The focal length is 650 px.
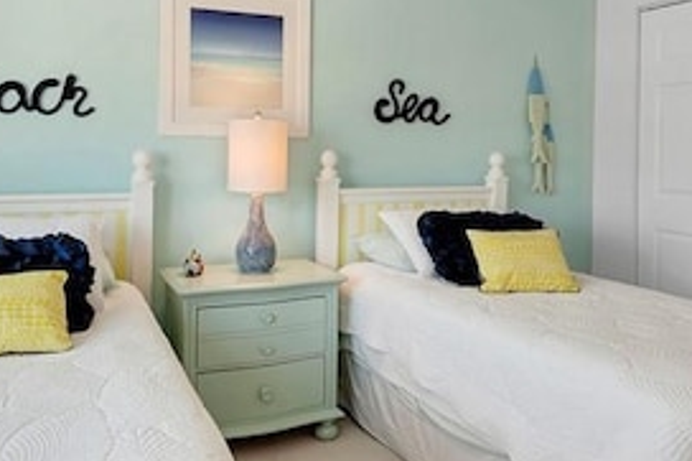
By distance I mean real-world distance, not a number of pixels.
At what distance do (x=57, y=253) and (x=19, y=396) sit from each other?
2.36ft

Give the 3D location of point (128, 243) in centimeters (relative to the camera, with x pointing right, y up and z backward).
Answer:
(-92, -5, -272)

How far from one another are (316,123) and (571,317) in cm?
149

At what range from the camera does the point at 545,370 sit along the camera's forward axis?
1.84 meters

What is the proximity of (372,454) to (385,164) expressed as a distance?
4.52 feet

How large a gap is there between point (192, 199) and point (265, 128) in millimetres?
510

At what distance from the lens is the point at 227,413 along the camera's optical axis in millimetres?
2566

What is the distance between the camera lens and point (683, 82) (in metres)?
3.36

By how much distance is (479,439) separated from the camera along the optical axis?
210 centimetres

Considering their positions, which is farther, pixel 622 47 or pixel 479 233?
pixel 622 47

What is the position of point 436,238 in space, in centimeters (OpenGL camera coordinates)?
(38, -2, -282)

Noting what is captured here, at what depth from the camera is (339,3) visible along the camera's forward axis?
3.09 metres

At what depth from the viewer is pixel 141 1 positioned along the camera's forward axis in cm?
270

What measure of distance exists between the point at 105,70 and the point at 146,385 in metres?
1.66

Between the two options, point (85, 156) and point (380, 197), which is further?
point (380, 197)

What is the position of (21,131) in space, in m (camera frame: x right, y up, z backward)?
(-1.30, 0.40, -2.56)

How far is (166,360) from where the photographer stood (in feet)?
5.58

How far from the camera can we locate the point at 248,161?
267 centimetres

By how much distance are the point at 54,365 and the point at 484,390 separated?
4.05 ft

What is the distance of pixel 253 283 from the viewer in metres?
2.58

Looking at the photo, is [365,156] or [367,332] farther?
[365,156]

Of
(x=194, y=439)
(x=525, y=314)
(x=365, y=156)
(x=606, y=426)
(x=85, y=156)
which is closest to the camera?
(x=194, y=439)

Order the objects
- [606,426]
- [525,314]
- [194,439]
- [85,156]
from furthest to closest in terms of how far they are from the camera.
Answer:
1. [85,156]
2. [525,314]
3. [606,426]
4. [194,439]
